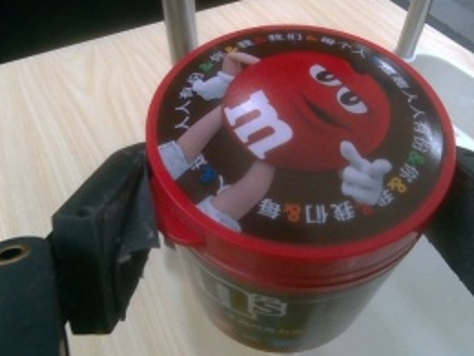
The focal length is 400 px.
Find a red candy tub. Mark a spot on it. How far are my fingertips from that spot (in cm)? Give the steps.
Where the fingertips would meet: pixel (285, 169), depth ≈ 11.2 cm
Red candy tub: pixel (301, 134), depth ≈ 8.2 cm
Forward = object depth - fingertip depth = 8.2 - 11.2 = -3.0 cm
Right of the fingertips ≈ 0.1 cm
Down from the fingertips ≈ -0.9 cm
Distance = √(forward² + right² + down²) = √((-3.0)² + 0.1² + (-0.9)²) = 3.1 cm
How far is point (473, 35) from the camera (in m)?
1.600
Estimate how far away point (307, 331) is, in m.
0.092
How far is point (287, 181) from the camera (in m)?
0.076
